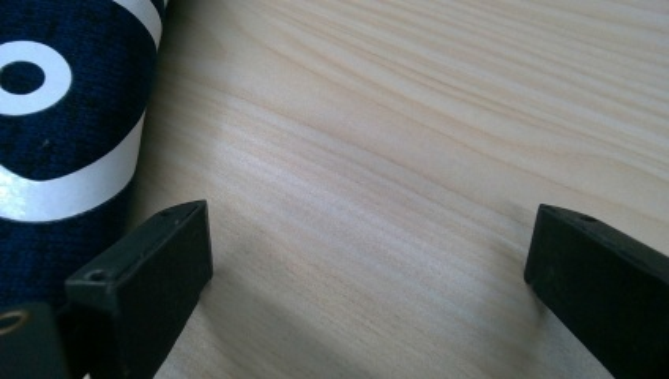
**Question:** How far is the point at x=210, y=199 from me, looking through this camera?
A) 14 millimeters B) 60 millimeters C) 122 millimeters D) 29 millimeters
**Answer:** C

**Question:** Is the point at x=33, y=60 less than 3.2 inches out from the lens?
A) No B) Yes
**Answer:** A

